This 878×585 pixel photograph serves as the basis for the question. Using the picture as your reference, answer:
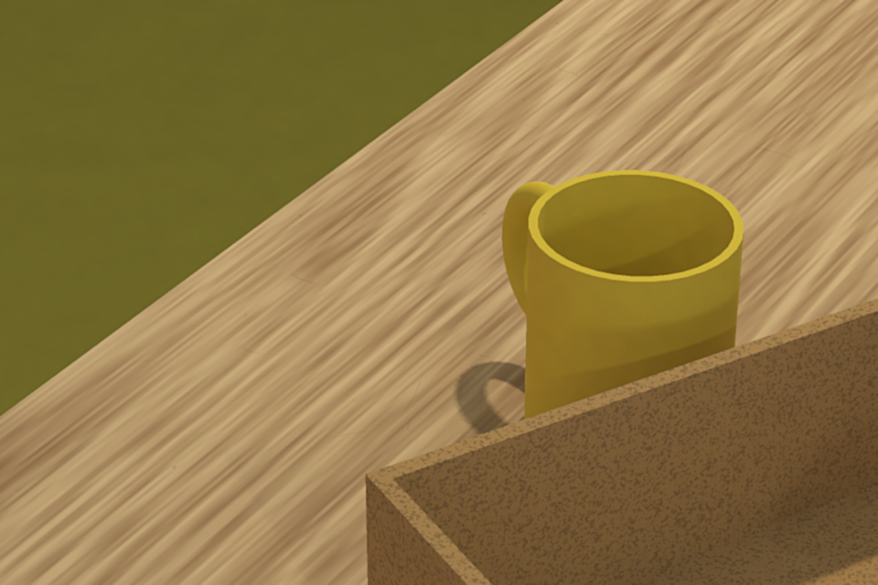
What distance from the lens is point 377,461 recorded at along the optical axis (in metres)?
0.873

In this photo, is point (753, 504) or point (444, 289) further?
point (444, 289)

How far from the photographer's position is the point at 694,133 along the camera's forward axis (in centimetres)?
106.3

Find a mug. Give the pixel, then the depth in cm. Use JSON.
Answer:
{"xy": [613, 313], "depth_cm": 82.0}

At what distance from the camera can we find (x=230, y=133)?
93.56 inches

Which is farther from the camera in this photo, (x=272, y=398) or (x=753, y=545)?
(x=272, y=398)

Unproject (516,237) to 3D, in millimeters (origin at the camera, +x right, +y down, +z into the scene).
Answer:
(27, -19, 904)

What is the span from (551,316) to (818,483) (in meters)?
0.103

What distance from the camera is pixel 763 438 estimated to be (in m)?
0.815

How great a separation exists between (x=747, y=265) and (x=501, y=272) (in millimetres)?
94

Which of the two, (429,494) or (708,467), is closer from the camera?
(429,494)

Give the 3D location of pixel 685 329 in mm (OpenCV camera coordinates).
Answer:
(79, 12, 826)

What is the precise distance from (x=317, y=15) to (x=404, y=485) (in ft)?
6.133

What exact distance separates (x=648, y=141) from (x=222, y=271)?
0.196 metres

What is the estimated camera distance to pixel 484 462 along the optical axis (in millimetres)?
756

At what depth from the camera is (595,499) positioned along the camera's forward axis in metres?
0.788

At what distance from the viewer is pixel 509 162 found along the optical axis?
104.3 centimetres

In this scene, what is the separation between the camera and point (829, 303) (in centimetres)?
95.5
